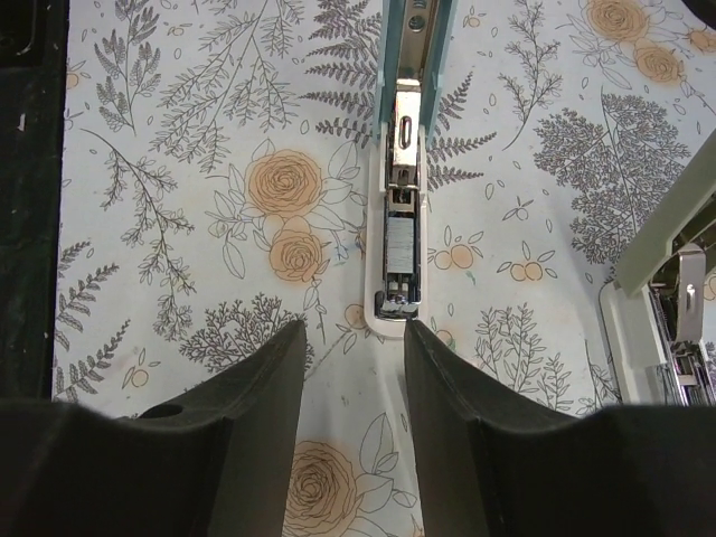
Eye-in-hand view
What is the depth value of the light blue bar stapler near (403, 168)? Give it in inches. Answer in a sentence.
From the viewpoint of this photo, the light blue bar stapler near (403, 168) is 7.7 inches away.
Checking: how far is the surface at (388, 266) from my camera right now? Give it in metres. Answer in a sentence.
Looking through the camera, the surface at (388, 266) is about 0.192 metres away.
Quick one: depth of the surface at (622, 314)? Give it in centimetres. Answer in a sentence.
Along the camera's viewing axis, the surface at (622, 314) is 20.2 centimetres out.
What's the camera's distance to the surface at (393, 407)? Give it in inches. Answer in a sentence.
The camera is separated from the surface at (393, 407) by 7.7 inches.
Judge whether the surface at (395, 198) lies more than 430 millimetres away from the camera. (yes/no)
no
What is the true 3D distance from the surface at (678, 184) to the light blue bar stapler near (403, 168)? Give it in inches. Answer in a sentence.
A string stretched from the surface at (678, 184) to the light blue bar stapler near (403, 168) would measure 4.2 inches.
